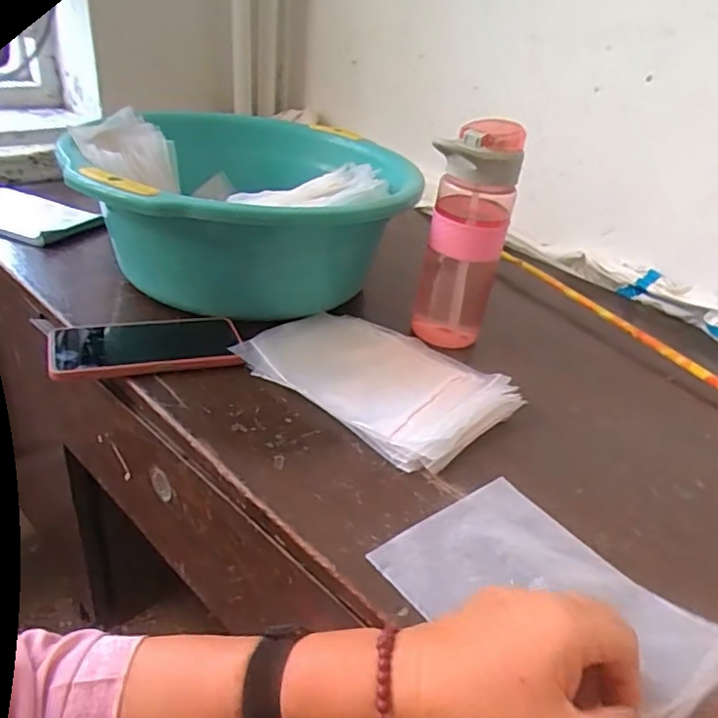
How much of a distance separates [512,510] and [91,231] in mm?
554

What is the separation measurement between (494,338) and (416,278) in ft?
0.542

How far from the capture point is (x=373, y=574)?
371mm

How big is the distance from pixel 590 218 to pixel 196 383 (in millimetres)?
633

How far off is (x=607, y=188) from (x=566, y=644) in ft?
2.351

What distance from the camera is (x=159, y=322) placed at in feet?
1.838

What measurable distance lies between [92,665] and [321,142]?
64.7 centimetres

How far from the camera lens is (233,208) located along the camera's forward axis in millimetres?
481

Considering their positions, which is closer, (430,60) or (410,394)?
(410,394)

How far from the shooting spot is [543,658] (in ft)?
0.889

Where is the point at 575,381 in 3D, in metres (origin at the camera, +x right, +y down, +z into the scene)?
(0.225, 0.024, 0.612)

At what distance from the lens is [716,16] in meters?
0.673

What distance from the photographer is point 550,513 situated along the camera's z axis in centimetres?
43.7

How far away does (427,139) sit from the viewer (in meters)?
1.270

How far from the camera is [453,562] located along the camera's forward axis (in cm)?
38.7

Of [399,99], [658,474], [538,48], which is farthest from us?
[399,99]

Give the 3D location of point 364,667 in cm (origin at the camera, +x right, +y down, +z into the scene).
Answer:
(0.3, 14.7, 28.0)

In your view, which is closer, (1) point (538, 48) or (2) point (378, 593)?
(2) point (378, 593)

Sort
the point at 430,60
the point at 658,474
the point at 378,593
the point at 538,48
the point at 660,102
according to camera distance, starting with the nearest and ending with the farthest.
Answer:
the point at 378,593, the point at 658,474, the point at 660,102, the point at 538,48, the point at 430,60

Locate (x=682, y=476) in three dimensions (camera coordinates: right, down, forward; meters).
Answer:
(0.277, 0.101, 0.502)

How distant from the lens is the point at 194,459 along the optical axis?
446 mm

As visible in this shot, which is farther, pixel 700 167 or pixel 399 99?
pixel 399 99

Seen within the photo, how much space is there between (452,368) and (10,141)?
2.300ft
